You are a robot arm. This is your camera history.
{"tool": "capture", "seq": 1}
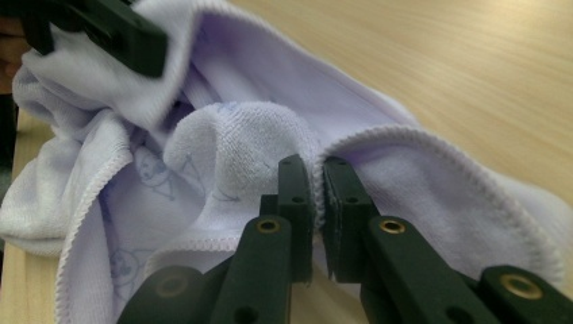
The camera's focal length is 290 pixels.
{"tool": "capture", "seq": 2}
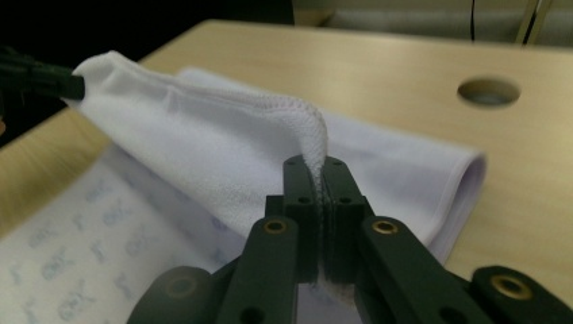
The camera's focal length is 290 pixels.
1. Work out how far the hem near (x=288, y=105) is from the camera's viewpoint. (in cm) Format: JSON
{"result_cm": 13.8}
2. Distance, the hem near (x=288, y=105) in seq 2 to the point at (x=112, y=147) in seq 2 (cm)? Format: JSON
{"result_cm": 30.3}
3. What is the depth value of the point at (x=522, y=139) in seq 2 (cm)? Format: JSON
{"result_cm": 22.6}
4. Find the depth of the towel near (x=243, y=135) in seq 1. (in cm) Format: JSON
{"result_cm": 11.2}
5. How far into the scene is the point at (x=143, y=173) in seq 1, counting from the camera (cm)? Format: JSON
{"result_cm": 16.8}
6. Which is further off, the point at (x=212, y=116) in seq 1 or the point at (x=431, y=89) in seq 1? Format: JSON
{"result": "point at (x=431, y=89) in seq 1"}
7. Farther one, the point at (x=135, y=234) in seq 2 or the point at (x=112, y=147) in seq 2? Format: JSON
{"result": "point at (x=112, y=147) in seq 2"}
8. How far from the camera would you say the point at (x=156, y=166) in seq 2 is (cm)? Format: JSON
{"result_cm": 21.3}
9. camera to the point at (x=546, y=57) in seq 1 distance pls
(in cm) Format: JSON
{"result_cm": 20.5}
